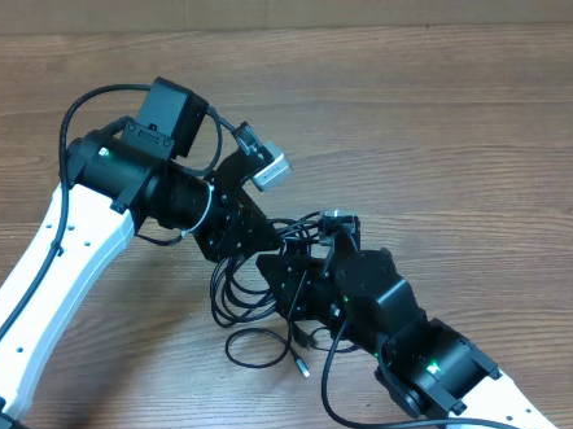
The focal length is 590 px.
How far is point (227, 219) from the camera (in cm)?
59.2
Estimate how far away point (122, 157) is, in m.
0.486
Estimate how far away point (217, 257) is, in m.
0.594
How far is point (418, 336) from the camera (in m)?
0.581
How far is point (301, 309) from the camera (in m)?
0.660
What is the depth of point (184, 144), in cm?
56.7
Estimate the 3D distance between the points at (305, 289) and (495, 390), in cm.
21.2
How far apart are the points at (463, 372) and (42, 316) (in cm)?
37.0
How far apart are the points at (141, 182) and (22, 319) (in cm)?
14.0
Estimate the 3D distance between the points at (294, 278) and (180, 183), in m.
0.167
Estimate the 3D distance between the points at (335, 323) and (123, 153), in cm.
29.6
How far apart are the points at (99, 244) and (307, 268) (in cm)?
26.6
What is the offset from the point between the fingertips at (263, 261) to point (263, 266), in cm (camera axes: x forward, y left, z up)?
-1.0, 0.1, -0.6
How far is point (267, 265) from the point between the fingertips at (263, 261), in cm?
1.5
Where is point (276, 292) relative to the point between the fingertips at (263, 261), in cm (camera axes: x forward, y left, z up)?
-4.2, -1.2, -3.5
